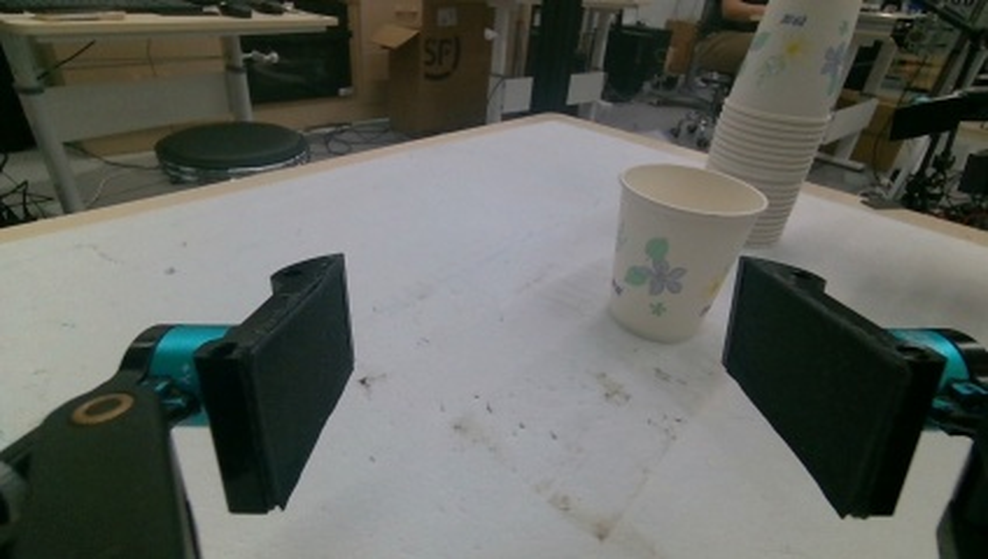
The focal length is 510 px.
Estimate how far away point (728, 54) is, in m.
2.729
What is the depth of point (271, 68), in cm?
240.0
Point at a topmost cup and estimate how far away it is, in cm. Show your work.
Location: (786, 85)
Opposite edges: (754, 43), (845, 63)
Span in pixels = √((845 - 754)² + (63 - 43)²) = 93 px
True span ≈ 5.9 cm
Distance = focal length · true span / span in pixels = 510 · 5.9 / 93 = 32.4 cm
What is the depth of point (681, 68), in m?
3.557
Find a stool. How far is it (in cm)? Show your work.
Location: (227, 150)
Opposite edges: (162, 163), (301, 135)
Span in pixels = √((301 - 162)² + (163 - 135)²) = 142 px
True span ≈ 29.4 cm
Distance = focal length · true span / span in pixels = 510 · 29.4 / 142 = 105.6 cm
